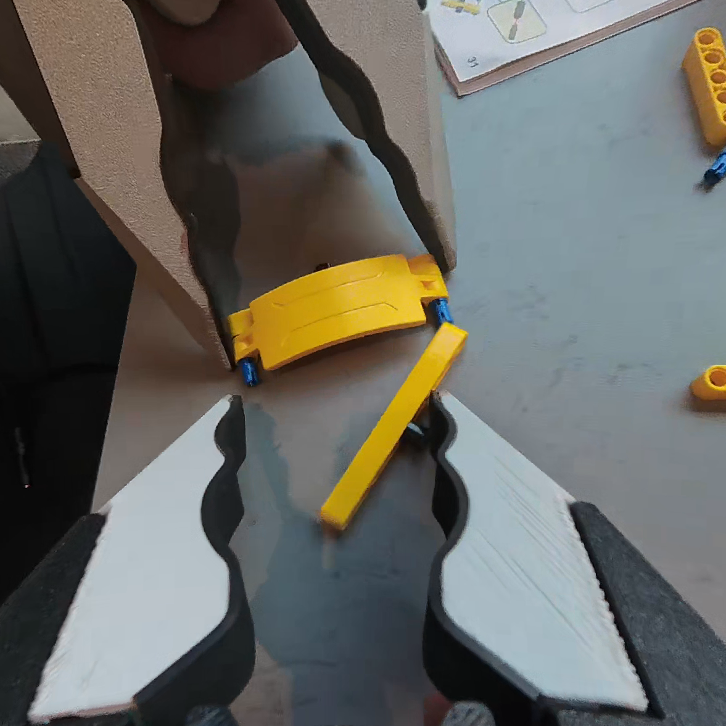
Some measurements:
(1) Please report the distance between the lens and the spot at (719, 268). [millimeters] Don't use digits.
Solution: One hundred sixty-three millimetres.
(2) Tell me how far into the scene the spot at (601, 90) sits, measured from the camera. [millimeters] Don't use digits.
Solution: One hundred ninety-six millimetres.
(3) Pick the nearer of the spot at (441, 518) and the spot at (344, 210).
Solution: The spot at (441, 518).
